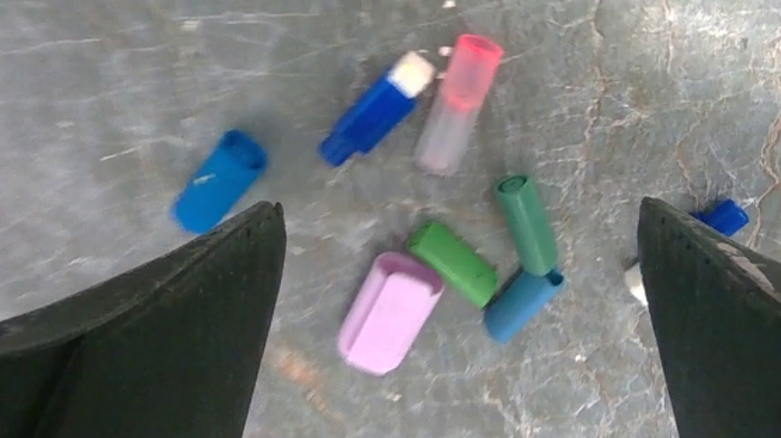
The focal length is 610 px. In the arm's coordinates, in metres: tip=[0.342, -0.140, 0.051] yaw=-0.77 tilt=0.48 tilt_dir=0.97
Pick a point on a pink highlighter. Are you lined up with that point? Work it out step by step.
Pink highlighter: at (402, 289)
Where the gripper would land: (471, 149)
Gap right in the picture ≈ -0.020 m
Gap up in the picture ≈ -0.041 m
Picture right, in the arm's axes = (cos(yaw), sin(yaw)) = (cos(-0.77), sin(-0.77)) = (0.718, -0.696)
Picture up, in the arm's axes = (-sin(yaw), cos(yaw)) = (0.696, 0.718)
Move = gap right · picture right + gap up · picture up = -0.020 · (0.718, -0.696) + (-0.041) · (0.696, 0.718) = (-0.043, -0.016) m
Target = tip + move = (0.342, -0.140) + (-0.043, -0.016) = (0.299, -0.156) m
Length of the move = √((-0.043)² + (-0.016)²) = 0.046 m
Lined up (within 0.02 m)? 0.046 ≥ 0.02, so no
